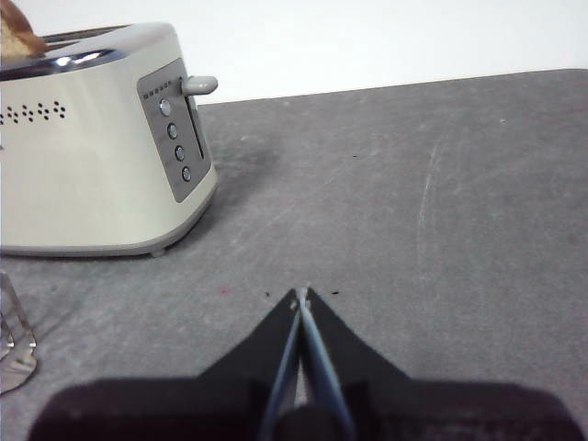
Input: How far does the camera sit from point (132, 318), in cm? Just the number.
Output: 32.0
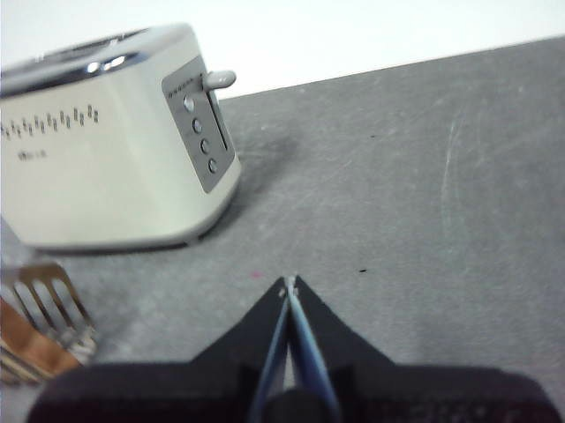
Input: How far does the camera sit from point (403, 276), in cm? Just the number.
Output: 29.2
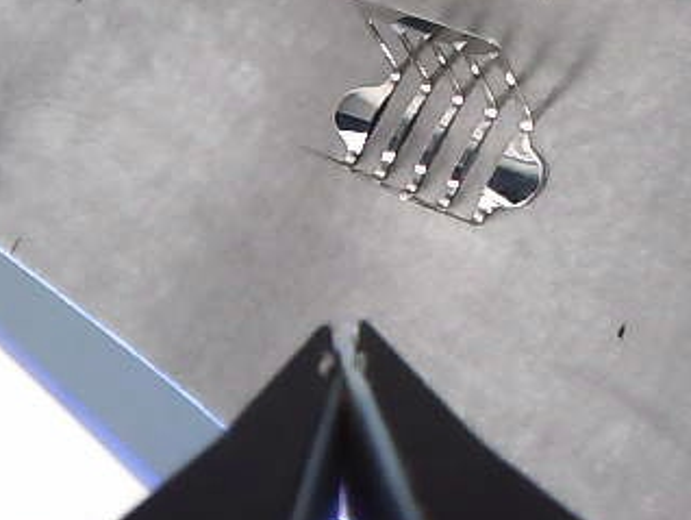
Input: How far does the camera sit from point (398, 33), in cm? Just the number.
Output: 48.1
